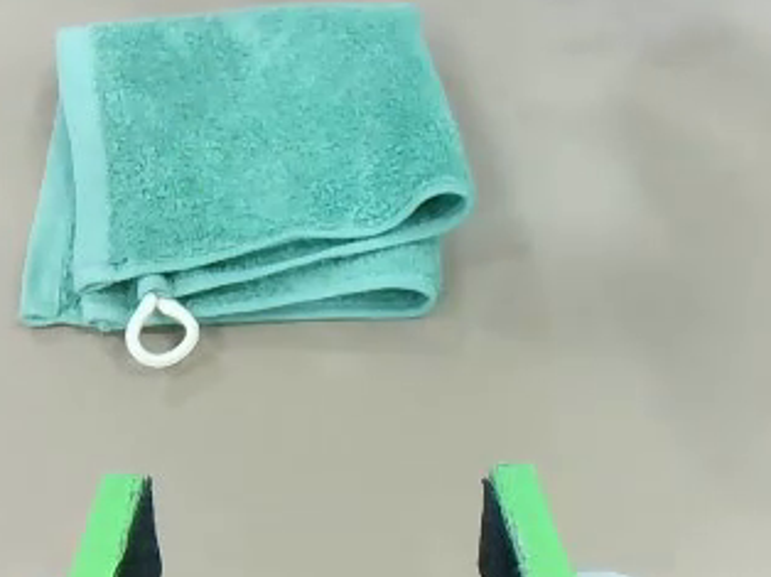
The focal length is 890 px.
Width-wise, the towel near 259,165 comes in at 0.199 m.
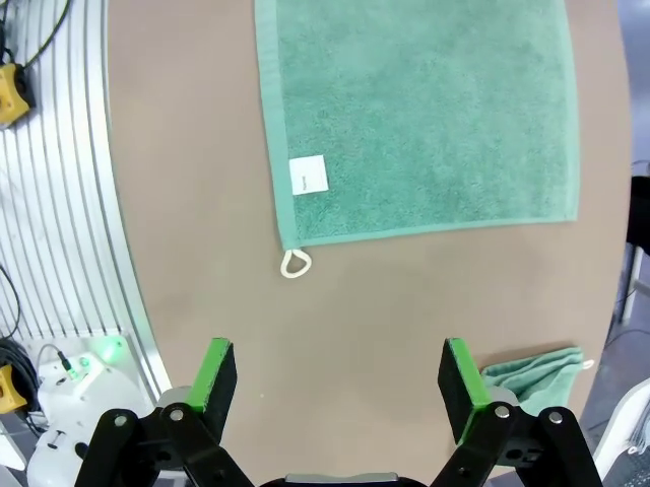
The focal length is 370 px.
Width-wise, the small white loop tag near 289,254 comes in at 0.028 m.
